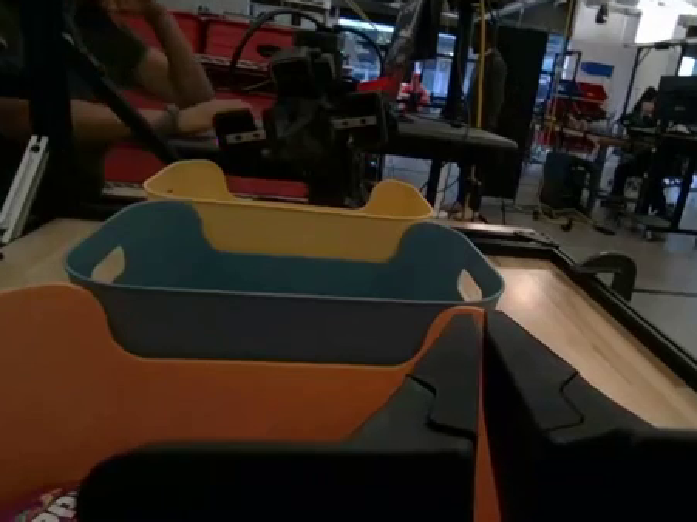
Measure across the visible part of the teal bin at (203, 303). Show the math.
True size ≈ 25.9 cm
Edges: (69, 276), (502, 290)
Size in the image = √((502 - 69)² + (290 - 276)²) = 433 px
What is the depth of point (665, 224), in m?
4.543
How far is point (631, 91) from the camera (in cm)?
538.2
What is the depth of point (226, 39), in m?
2.440
